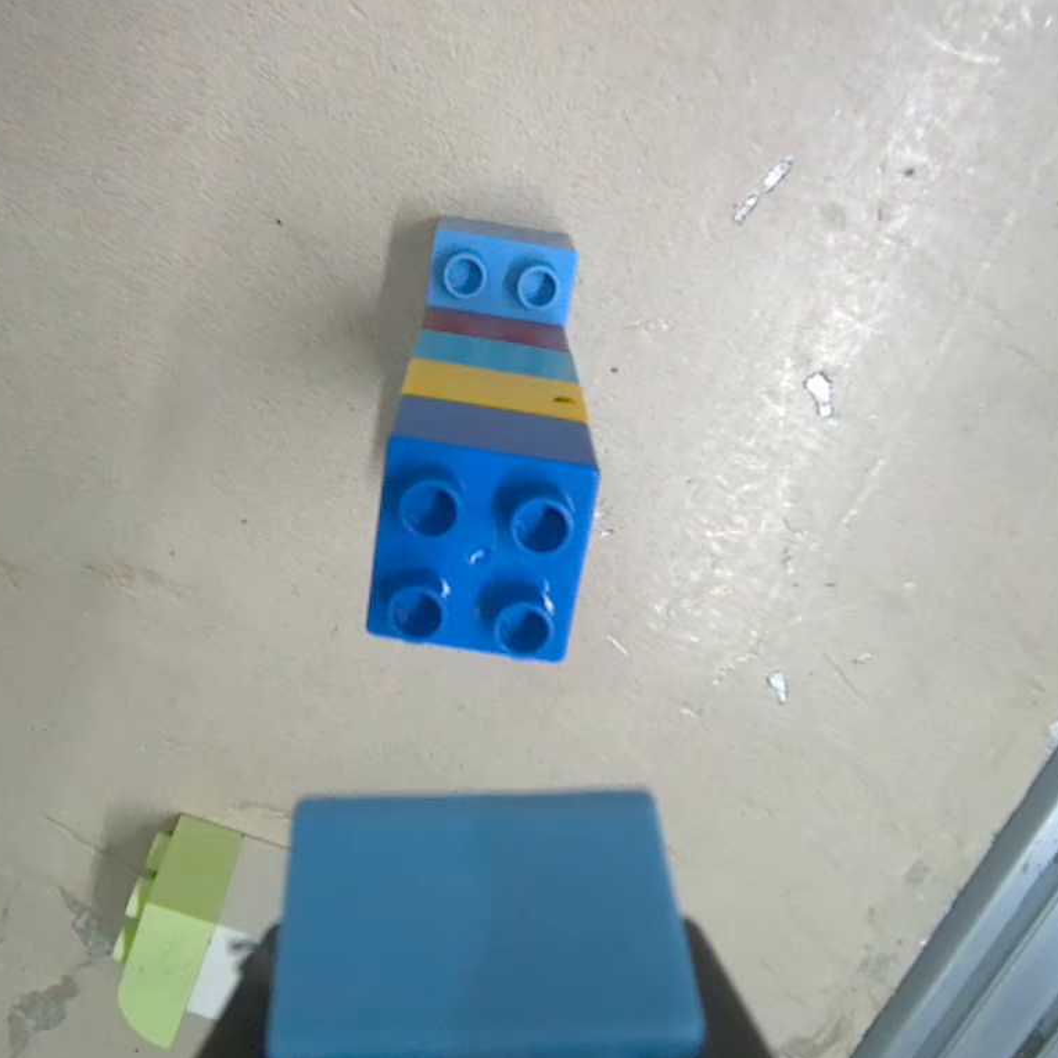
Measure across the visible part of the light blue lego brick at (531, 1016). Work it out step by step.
Real span ≈ 3.2 cm
Edges: (270, 1023), (701, 1013)
Apparent span = sqrt((701 - 270)^2 + (1023 - 1013)^2) = 431 px
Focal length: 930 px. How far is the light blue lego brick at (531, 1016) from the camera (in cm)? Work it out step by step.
Depth = focal length * real span / apparent span = 930 * 3.2 / 431 = 6.9 cm
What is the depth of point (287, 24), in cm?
19.9
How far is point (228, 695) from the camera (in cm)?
25.5
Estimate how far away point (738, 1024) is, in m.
0.078
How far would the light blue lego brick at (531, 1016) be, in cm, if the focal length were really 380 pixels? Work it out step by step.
Depth = focal length * real span / apparent span = 380 * 3.2 / 431 = 2.8 cm
